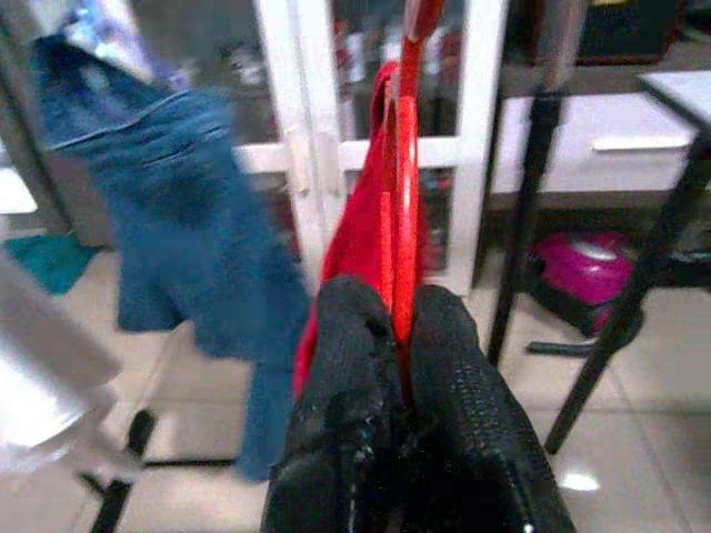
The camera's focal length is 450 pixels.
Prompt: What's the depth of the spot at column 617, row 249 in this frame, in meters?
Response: 0.951

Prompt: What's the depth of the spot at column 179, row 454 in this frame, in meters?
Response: 0.905

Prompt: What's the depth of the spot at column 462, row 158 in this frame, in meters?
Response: 0.880

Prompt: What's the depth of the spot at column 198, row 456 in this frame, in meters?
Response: 0.896

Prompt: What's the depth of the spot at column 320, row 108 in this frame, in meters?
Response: 0.836

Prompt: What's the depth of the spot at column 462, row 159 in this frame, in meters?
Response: 0.882

